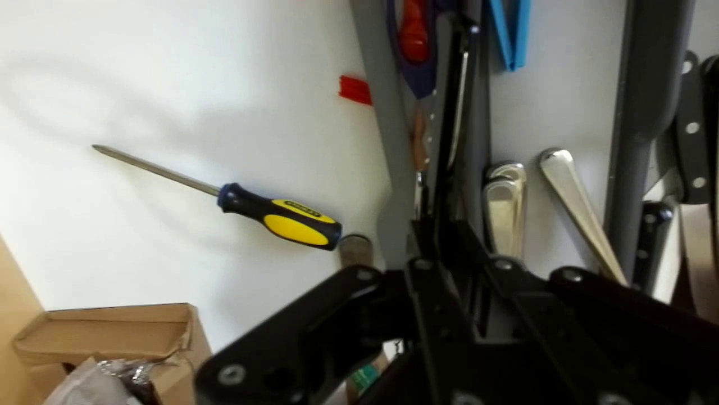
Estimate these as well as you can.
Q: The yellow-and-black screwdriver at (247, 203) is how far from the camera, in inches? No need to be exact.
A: 12
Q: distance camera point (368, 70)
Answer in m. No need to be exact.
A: 0.26
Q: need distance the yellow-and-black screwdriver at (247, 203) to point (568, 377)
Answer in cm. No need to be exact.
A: 26
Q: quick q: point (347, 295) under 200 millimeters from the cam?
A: Yes
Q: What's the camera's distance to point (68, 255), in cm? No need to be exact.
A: 35
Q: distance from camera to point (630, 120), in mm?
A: 264
